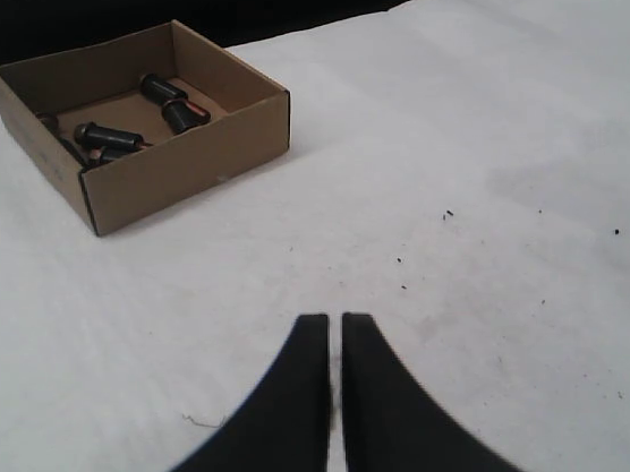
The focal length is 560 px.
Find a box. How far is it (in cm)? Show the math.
Position in the image: (193, 164)
Opposite edges: (31, 158), (244, 62)
Size in the image = sqrt((244 - 31)**2 + (158 - 62)**2) = 234 px
Physical size ~ 15.6 cm
Distance from the camera = focal length * physical size / size in the image = 560 * 15.6 / 234 = 37.3 cm
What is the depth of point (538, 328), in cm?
30.0
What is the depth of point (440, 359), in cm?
28.1
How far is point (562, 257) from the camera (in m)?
0.344
